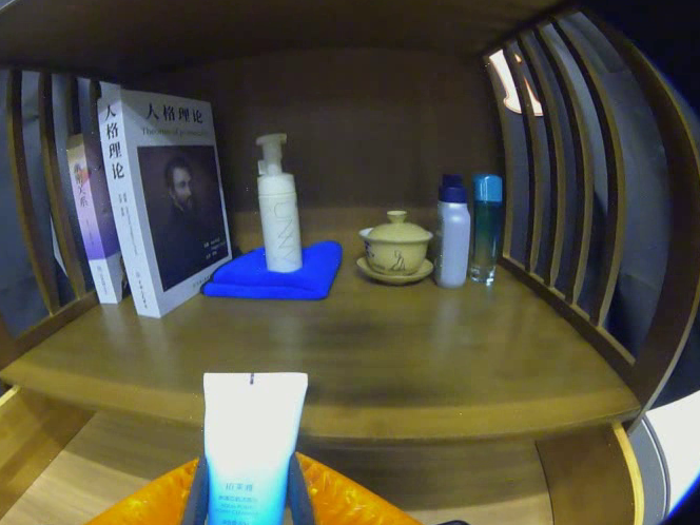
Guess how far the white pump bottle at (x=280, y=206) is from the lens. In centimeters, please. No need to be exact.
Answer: 38 centimeters
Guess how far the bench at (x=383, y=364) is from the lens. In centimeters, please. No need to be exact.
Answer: 23 centimeters
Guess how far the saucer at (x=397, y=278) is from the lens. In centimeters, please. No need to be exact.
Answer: 38 centimeters
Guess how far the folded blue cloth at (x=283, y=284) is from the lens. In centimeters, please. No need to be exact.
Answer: 35 centimeters
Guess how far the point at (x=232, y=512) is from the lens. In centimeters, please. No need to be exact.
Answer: 9 centimeters
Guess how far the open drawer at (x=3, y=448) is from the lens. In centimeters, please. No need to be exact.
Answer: 13 centimeters
